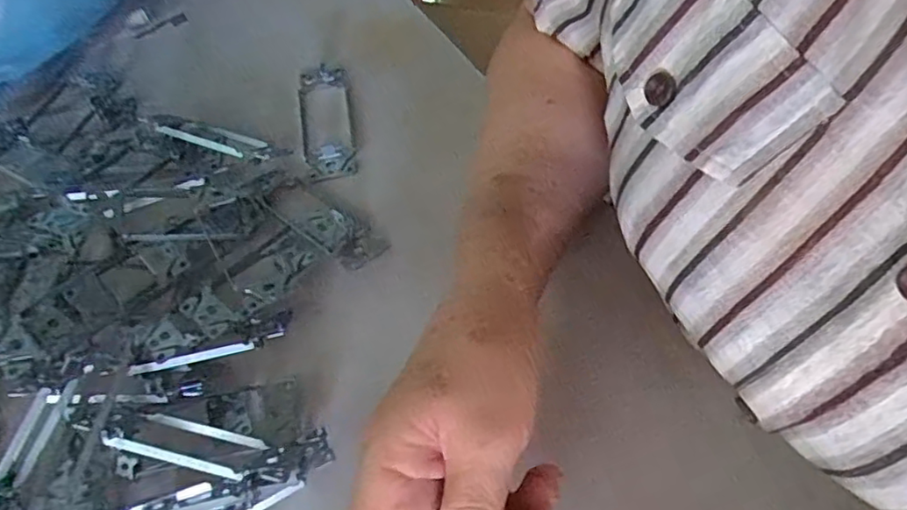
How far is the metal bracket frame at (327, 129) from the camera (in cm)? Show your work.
Edges: (320, 64), (333, 179)
True span ≈ 8.4 cm
Span in the image = √((333 - 320)² + (179 - 64)²) = 116 px
Focal length ≈ 620 px
Distance = focal length × true span / span in the image = 620 × 8.4 / 116 = 44.9 cm
